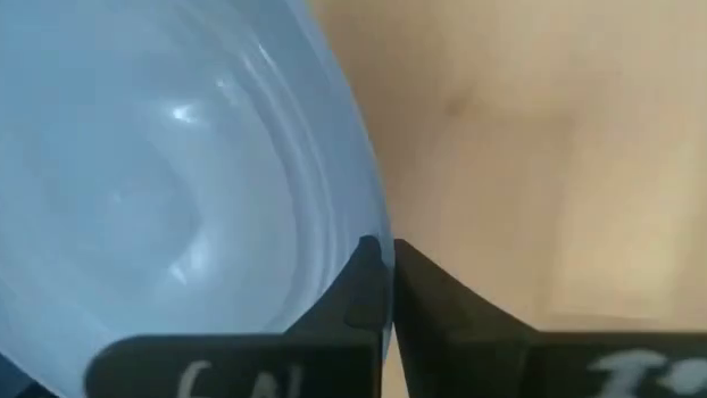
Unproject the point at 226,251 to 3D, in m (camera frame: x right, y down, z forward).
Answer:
(-0.059, 0.025, 0.172)

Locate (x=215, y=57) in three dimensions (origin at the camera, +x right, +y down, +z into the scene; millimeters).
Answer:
(-57, -59, 152)

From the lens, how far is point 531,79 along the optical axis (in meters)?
0.15

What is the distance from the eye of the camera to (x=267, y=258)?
0.17 metres

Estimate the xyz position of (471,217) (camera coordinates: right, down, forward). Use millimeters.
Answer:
(59, 9, 185)

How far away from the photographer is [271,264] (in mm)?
169

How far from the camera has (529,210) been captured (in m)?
0.18

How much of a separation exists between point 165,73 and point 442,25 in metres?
0.12

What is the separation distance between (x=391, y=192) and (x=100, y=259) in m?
0.14

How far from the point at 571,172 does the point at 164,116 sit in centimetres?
18.2

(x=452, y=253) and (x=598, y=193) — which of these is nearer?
(x=598, y=193)

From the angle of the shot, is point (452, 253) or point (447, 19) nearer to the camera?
point (447, 19)

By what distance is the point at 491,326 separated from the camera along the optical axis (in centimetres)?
6.0

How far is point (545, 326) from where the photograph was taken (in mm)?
200

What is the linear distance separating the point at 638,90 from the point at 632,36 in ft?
0.07

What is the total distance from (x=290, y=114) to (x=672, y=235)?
7.02 inches

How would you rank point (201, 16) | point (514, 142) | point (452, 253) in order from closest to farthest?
point (201, 16) → point (514, 142) → point (452, 253)

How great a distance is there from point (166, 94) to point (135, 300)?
10.0 centimetres

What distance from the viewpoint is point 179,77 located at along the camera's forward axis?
15.5 centimetres

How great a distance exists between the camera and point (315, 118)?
0.16 meters

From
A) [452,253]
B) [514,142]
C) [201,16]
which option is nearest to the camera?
[201,16]

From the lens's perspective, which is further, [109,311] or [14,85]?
[109,311]

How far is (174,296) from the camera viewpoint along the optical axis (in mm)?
176
